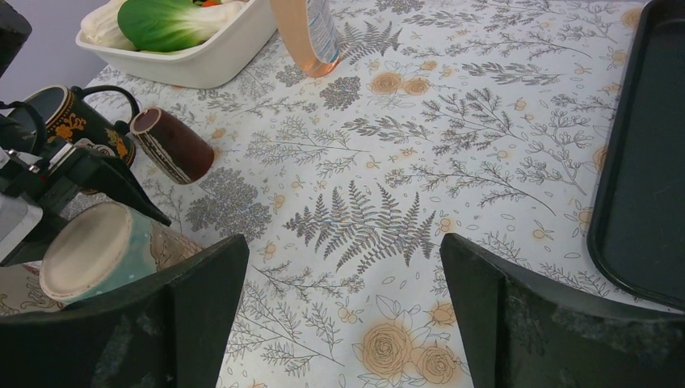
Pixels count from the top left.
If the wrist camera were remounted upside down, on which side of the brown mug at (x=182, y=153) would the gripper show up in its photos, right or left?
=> left
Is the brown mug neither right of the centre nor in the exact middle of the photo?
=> yes
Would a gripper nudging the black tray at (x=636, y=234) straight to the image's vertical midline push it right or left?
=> left
